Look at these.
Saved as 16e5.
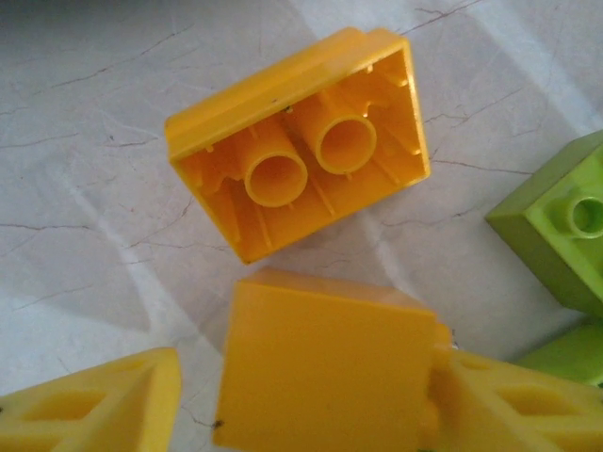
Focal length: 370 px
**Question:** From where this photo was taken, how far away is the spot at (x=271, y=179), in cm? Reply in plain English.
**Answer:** The camera sees the spot at (x=271, y=179) at a depth of 7.9 centimetres.

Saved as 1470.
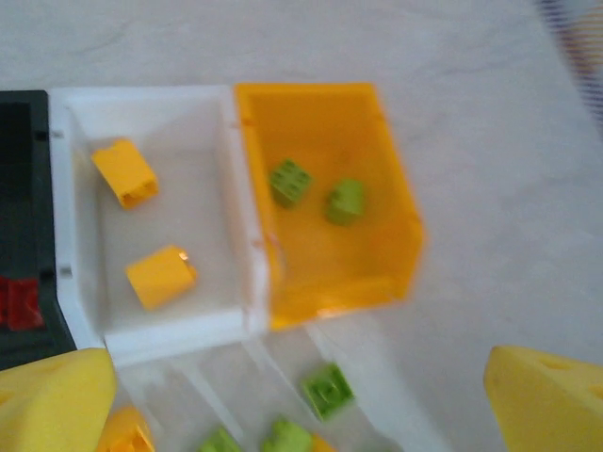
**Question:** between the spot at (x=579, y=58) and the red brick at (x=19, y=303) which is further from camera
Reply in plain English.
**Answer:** Comparing the spot at (x=579, y=58) with the red brick at (x=19, y=303), the object at greater depth is the spot at (x=579, y=58).

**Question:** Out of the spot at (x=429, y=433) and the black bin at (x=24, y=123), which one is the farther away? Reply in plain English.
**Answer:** Measured from the camera, the farther of the spot at (x=429, y=433) and the black bin at (x=24, y=123) is the spot at (x=429, y=433).

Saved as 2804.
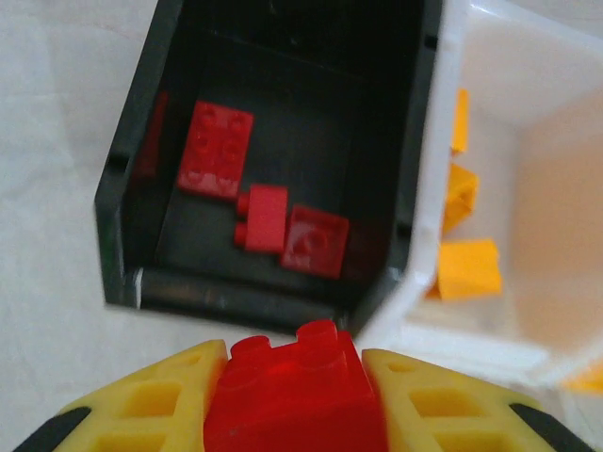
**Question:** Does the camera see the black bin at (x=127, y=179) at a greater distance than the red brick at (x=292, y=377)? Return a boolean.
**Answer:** True

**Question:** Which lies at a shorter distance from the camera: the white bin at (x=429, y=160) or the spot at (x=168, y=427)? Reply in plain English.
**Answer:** Looking at the white bin at (x=429, y=160) and the spot at (x=168, y=427), the camera sits closer to the spot at (x=168, y=427).

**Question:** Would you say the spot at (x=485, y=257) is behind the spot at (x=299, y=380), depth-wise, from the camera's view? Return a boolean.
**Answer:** True

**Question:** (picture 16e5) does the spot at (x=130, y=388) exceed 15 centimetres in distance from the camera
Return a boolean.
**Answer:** False

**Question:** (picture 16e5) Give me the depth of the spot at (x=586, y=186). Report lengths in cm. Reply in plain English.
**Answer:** The camera depth at the spot at (x=586, y=186) is 7.7 centimetres.

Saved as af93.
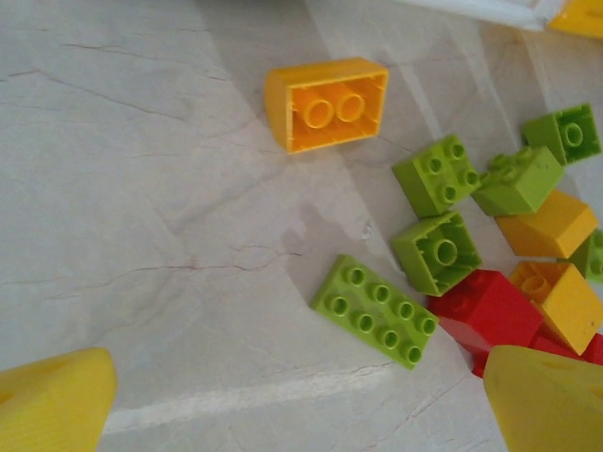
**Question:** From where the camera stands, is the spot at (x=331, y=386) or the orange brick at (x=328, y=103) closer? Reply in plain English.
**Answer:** Depth-wise, of the spot at (x=331, y=386) and the orange brick at (x=328, y=103), the nearer is the orange brick at (x=328, y=103).

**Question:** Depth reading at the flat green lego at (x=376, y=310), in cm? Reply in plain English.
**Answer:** The depth of the flat green lego at (x=376, y=310) is 18.2 centimetres.

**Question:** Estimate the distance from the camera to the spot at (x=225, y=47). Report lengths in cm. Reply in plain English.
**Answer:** The z-distance from the camera to the spot at (x=225, y=47) is 17.4 centimetres.

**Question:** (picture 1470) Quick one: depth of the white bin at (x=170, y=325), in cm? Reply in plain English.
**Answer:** Relative to the camera, the white bin at (x=170, y=325) sits at a depth of 24.3 centimetres.

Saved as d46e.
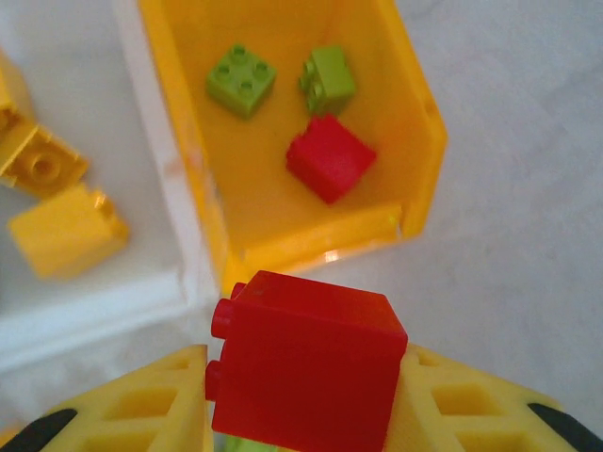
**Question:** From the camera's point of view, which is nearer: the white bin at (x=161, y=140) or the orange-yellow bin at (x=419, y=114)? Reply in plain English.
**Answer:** Depth-wise, of the white bin at (x=161, y=140) and the orange-yellow bin at (x=419, y=114), the nearer is the white bin.

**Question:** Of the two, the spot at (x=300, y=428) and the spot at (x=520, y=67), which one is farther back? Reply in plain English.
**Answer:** In this photo, of the spot at (x=300, y=428) and the spot at (x=520, y=67), the more distant one is the spot at (x=520, y=67).

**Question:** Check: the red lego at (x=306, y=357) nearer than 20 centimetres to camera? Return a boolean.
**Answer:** True

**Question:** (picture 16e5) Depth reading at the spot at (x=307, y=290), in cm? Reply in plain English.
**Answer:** The spot at (x=307, y=290) has a depth from the camera of 7.0 centimetres.

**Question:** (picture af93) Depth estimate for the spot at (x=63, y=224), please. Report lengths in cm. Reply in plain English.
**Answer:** The spot at (x=63, y=224) sits 15.1 centimetres from the camera.

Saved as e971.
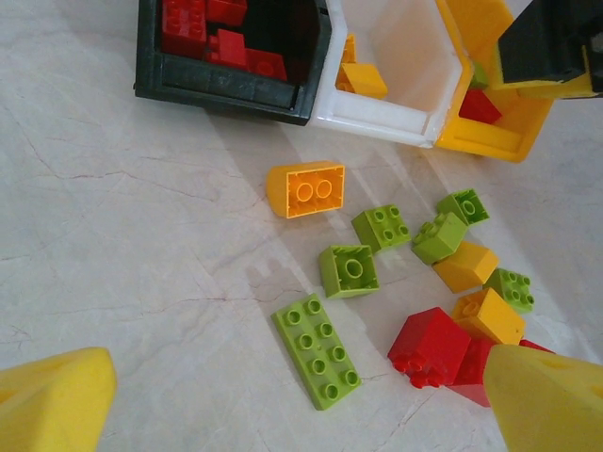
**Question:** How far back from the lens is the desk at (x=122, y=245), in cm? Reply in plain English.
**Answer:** Seen from the camera, the desk at (x=122, y=245) lies at a depth of 21.4 centimetres.

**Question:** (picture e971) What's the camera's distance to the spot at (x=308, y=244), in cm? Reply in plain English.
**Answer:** The spot at (x=308, y=244) appears at a camera distance of 26.5 centimetres.

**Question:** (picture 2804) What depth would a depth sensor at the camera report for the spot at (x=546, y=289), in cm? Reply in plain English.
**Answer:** The distance from the camera to the spot at (x=546, y=289) is 21.2 centimetres.

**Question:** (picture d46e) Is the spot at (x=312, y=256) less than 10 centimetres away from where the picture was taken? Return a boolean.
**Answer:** False

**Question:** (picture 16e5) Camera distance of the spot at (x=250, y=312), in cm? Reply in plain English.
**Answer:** The distance from the camera to the spot at (x=250, y=312) is 6.8 centimetres.

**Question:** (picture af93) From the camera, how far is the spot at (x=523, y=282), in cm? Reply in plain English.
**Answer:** The spot at (x=523, y=282) is at a depth of 21.3 centimetres.

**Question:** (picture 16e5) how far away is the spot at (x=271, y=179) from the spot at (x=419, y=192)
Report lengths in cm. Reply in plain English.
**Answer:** Between the spot at (x=419, y=192) and the spot at (x=271, y=179), the distance is 4.3 centimetres.

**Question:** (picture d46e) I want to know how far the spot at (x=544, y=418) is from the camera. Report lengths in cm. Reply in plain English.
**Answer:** The camera is separated from the spot at (x=544, y=418) by 5.9 centimetres.

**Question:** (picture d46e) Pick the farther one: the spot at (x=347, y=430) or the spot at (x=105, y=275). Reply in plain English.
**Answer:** When the spot at (x=347, y=430) and the spot at (x=105, y=275) are compared by camera distance, the farther is the spot at (x=105, y=275).

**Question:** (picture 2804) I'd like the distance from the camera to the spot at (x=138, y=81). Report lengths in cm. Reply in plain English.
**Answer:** The camera depth at the spot at (x=138, y=81) is 13.7 centimetres.

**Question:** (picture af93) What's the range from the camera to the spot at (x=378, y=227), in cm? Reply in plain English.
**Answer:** Measured from the camera, the spot at (x=378, y=227) is 19.5 centimetres away.

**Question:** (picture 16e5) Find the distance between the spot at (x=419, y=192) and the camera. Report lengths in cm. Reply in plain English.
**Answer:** The estimated depth of the spot at (x=419, y=192) from the camera is 9.9 centimetres.

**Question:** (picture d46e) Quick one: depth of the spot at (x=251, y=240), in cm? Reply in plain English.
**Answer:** In camera coordinates, the spot at (x=251, y=240) has a depth of 22.2 centimetres.

